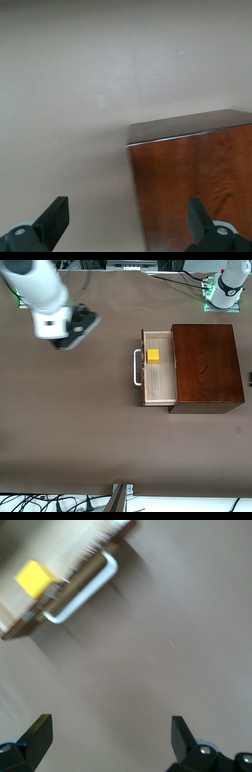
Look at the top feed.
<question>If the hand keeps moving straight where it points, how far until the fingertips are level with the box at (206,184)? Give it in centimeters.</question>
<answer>Close to 16.6 cm.</answer>
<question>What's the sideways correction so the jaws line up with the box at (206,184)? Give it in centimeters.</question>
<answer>Estimate: 12.0 cm right.</answer>
